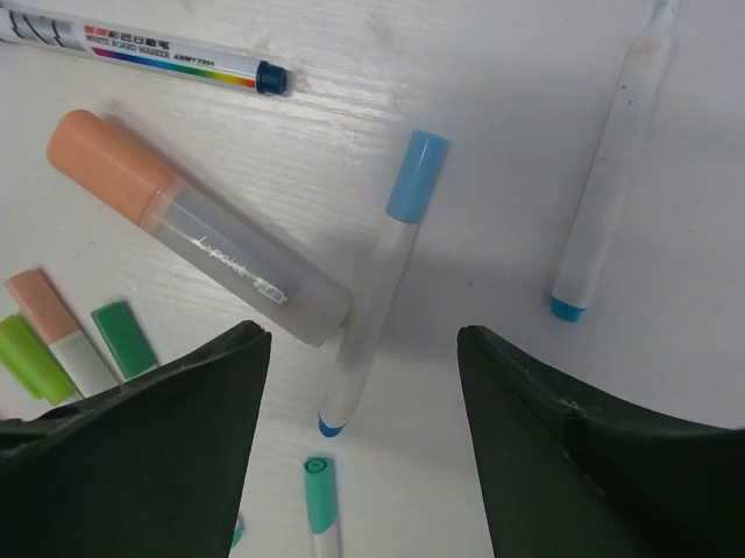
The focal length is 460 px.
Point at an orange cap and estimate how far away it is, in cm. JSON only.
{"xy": [89, 150], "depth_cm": 15.3}
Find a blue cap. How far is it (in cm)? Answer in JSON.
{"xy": [417, 174], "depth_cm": 15.3}
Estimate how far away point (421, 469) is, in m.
0.194
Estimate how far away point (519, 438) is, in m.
0.090
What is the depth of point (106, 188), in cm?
15.6
